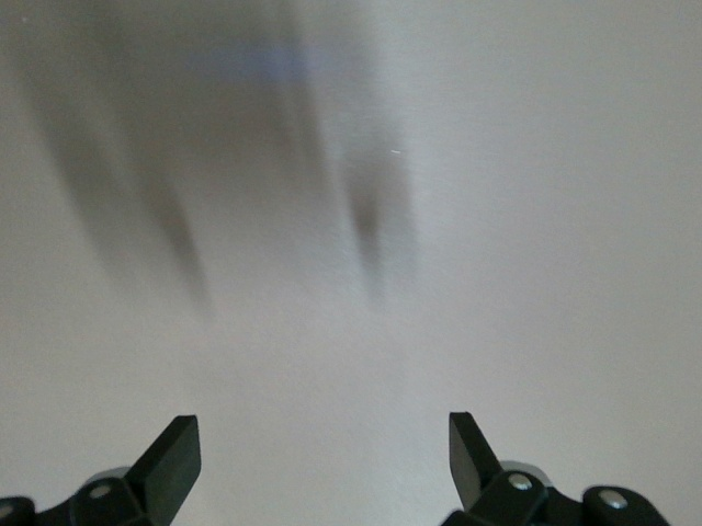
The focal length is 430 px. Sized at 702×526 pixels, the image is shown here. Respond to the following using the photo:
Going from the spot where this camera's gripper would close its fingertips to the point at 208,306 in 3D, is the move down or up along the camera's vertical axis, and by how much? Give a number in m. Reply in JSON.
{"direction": "up", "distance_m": 0.039}

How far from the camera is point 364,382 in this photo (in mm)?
241

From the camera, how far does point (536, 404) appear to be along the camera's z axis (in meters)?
0.260

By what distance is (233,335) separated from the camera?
22.1cm

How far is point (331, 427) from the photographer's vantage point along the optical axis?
9.95 inches

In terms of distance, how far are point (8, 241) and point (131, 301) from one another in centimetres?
5.8

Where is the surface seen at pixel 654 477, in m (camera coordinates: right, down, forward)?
(0.213, 0.151, 0.299)

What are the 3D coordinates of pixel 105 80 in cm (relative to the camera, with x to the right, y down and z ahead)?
(-10.1, -7.5, 17.1)

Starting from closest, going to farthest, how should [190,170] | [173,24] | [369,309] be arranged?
[173,24]
[190,170]
[369,309]

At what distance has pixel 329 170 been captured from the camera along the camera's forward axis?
0.630 feet

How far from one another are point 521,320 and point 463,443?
4.90 inches

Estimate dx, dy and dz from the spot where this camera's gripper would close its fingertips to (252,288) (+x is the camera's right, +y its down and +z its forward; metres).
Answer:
(-0.039, -0.048, 0.048)

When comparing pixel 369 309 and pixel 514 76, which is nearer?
pixel 514 76

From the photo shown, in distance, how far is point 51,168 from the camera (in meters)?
0.182

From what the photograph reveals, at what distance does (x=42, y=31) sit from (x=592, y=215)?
10.01 inches

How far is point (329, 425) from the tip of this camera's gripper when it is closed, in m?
0.095

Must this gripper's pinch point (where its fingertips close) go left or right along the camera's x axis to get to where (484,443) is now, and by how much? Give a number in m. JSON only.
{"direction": "right", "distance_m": 0.049}

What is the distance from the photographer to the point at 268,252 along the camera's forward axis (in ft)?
0.672

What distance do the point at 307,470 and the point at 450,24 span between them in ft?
0.837

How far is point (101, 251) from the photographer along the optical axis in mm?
197

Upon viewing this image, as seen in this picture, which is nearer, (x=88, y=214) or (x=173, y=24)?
(x=173, y=24)

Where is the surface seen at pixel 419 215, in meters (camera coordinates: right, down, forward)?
(0.032, -0.024, 0.205)

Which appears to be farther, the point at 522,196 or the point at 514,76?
the point at 522,196

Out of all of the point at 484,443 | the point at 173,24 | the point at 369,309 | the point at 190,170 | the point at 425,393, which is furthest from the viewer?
the point at 425,393

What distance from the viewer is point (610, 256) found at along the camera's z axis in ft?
0.733

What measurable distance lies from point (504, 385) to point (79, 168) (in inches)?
9.74
